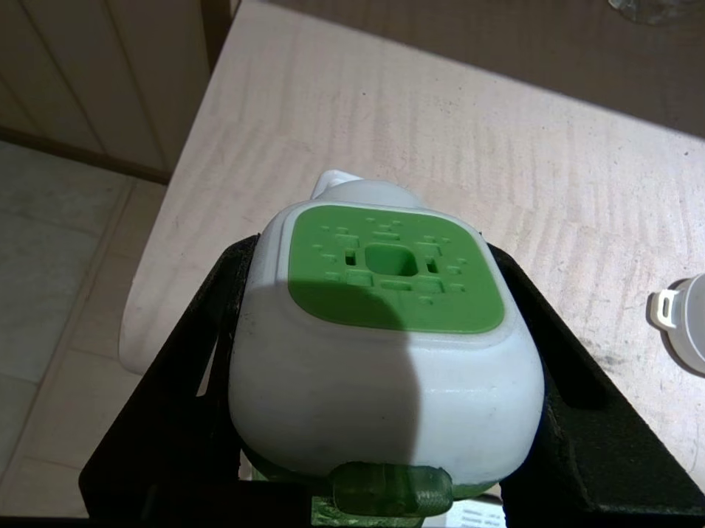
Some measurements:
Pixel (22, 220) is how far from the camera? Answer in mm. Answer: About 970 mm
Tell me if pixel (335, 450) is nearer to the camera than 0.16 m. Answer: Yes
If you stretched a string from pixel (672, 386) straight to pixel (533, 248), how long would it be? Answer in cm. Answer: About 9.8 cm
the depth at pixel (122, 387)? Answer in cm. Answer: About 91.0 cm
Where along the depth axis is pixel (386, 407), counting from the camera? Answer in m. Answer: About 0.066 m
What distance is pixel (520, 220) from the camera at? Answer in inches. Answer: About 10.4 in
